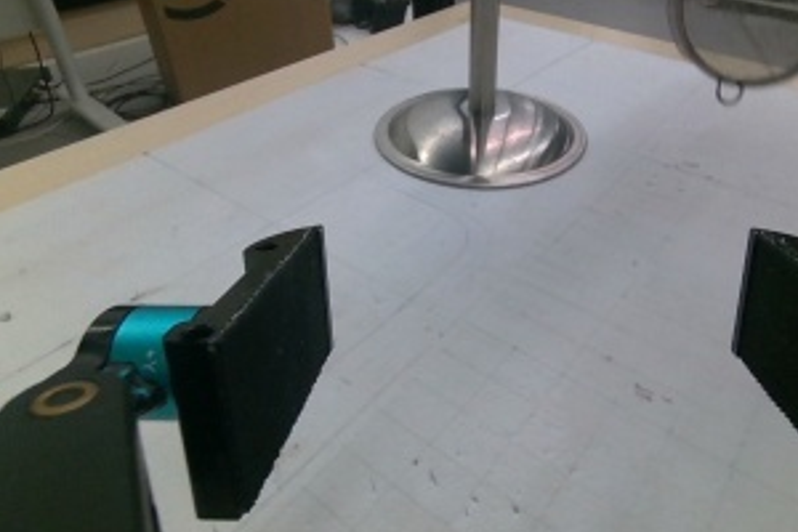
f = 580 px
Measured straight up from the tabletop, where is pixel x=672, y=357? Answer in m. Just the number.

0.000

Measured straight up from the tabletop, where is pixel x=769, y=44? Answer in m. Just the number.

0.072

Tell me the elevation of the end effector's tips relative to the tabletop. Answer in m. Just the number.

0.121

